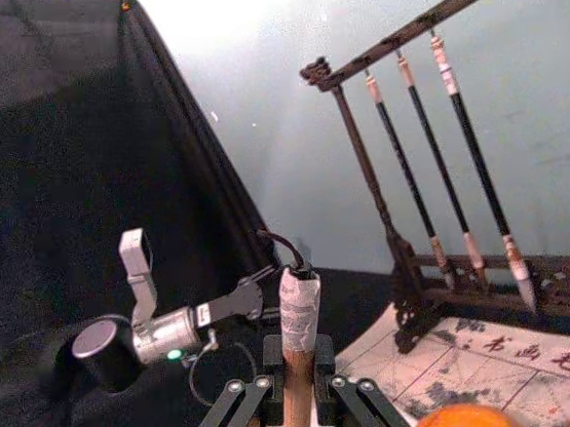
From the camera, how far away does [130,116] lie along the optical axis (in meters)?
1.045

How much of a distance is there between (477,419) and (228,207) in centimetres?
83.9

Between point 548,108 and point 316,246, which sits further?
point 316,246

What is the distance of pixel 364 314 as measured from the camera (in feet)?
2.118

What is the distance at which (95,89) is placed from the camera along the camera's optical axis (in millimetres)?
1013

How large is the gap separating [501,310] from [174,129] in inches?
35.05

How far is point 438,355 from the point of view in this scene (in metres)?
0.468

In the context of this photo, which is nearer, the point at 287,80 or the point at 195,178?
the point at 287,80

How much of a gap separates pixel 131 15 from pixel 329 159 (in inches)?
28.52

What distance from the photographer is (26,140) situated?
92.9 cm

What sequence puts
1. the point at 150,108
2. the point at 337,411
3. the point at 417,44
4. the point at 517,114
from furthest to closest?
the point at 150,108 > the point at 417,44 > the point at 517,114 > the point at 337,411

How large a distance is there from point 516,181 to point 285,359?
438 millimetres

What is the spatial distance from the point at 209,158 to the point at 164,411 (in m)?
0.647

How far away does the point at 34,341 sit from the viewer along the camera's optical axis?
539mm

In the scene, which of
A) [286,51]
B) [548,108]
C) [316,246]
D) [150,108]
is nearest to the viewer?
[548,108]

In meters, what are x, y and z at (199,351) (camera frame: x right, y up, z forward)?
(-0.111, -0.180, 0.523)

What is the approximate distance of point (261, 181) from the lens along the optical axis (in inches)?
39.94

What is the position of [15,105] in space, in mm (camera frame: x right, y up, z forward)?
(-629, 254, 930)

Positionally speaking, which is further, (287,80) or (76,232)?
(76,232)

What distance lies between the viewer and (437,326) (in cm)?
51.9

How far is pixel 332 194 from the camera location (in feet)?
2.629

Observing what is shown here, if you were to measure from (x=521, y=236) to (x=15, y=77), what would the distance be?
108.1 centimetres

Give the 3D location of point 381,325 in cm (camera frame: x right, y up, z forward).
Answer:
(14.0, -16.4, 58.7)
